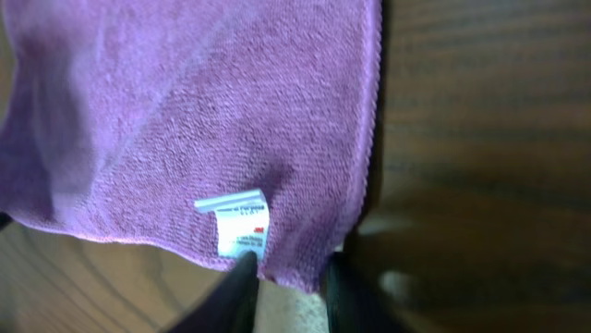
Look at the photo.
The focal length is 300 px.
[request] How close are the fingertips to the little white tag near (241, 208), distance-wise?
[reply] 3.1 centimeters
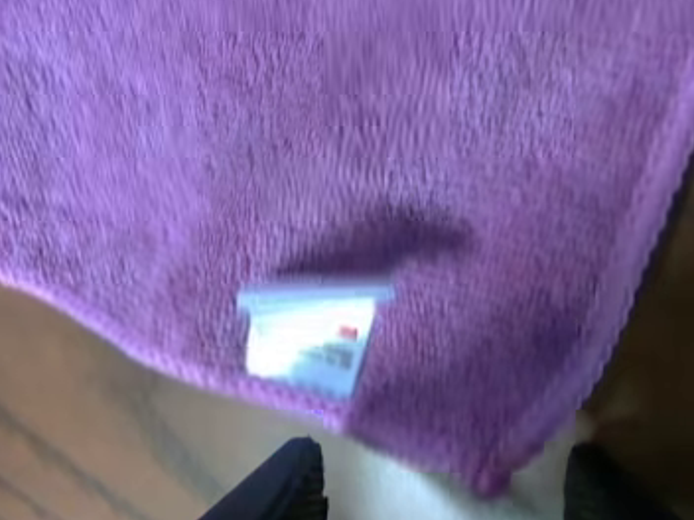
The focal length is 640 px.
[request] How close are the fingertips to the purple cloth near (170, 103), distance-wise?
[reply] 8.0 centimeters
